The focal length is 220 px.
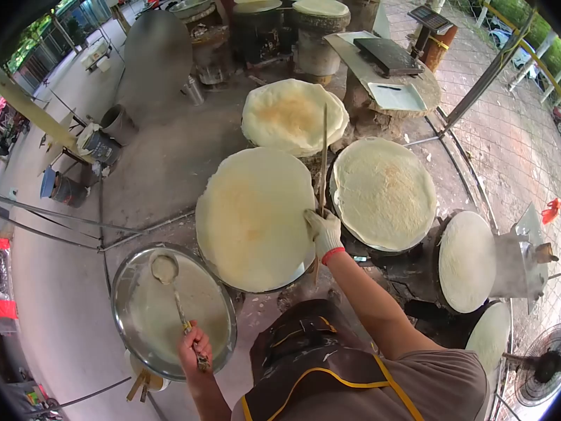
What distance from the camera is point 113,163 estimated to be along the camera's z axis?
5.793ft

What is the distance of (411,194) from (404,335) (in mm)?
507

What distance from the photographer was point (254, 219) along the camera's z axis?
1.800 feet

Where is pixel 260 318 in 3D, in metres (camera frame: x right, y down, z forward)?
(-0.141, 0.740, 1.340)

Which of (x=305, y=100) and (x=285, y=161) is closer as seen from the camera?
(x=285, y=161)

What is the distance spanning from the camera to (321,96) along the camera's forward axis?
2.518ft

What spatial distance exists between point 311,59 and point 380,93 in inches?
36.14

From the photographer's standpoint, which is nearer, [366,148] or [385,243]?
[385,243]

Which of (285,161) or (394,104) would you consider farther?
(394,104)

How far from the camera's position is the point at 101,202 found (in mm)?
1676

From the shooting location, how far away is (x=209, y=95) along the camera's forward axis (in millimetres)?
1932

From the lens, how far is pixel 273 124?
74.4 centimetres

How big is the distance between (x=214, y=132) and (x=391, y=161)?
1.57 meters

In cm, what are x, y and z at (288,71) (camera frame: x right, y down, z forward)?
(8.5, -149.9, 197.5)

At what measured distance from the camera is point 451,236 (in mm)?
602

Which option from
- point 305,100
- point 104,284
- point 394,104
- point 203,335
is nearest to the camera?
point 203,335

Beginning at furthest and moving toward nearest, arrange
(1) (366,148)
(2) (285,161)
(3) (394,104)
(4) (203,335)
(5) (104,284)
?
1. (5) (104,284)
2. (3) (394,104)
3. (1) (366,148)
4. (2) (285,161)
5. (4) (203,335)

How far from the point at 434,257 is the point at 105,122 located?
8.650ft

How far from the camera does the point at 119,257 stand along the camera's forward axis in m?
1.36

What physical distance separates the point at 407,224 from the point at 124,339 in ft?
3.81

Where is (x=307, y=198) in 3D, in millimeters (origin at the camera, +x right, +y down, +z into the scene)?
(64, -28, 511)

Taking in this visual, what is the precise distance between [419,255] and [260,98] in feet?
3.06

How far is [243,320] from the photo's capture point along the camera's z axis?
133.1 cm
